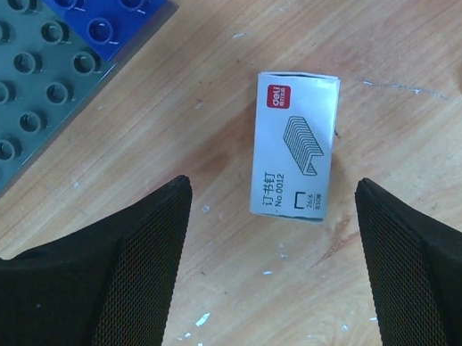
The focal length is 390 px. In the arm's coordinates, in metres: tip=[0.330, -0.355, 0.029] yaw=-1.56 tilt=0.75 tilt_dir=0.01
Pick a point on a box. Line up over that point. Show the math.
Box: pixel (297, 95)
Where the gripper would land: (272, 183)
Gap right in the image ≈ 0.008 m
Gap up in the image ≈ 0.034 m
Image right, in the arm's axes = (cos(yaw), sin(yaw)) = (cos(-1.56), sin(-1.56)) = (0.011, -1.000)
Image up, in the arm's axes = (-sin(yaw), cos(yaw)) = (1.000, 0.011)
Move = gap right · image right + gap up · image up = 0.008 · (0.011, -1.000) + 0.034 · (1.000, 0.011) = (0.034, -0.008) m
New position = tip + move = (0.330, -0.355) + (0.034, -0.008) = (0.364, -0.363) m
Distance to move = √(0.034² + (-0.008)²) = 0.035 m
Lined up before the move (within 0.02 m)? 0.035 ≥ 0.02, so no
